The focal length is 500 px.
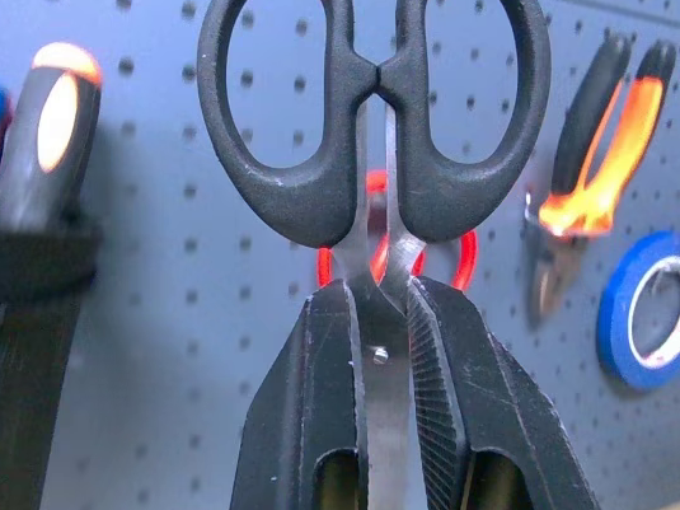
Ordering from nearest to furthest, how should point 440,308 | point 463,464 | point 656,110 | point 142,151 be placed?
point 463,464, point 440,308, point 142,151, point 656,110

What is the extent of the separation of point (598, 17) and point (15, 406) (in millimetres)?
342

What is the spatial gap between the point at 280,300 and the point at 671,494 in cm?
41.4

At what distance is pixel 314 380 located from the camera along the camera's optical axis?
67 mm

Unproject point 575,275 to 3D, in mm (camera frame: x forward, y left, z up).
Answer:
(331, -155, -13)

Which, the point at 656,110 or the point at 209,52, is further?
the point at 656,110

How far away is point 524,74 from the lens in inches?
3.80

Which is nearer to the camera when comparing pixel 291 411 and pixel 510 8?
pixel 291 411

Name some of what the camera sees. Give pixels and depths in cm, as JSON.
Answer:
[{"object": "black-handled scissors", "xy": [375, 85], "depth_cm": 9.2}]

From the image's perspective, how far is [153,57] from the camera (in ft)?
0.659

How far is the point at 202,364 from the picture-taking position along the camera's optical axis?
24.0 centimetres

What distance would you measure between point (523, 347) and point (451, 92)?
0.556 ft

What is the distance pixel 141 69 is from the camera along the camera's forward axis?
0.657 ft

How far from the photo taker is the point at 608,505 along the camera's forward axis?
1.316ft

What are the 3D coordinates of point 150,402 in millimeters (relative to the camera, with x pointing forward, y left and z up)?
(233, 89, -69)

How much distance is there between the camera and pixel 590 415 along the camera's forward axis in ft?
1.214

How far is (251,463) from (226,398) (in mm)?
197

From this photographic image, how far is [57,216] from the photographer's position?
154mm
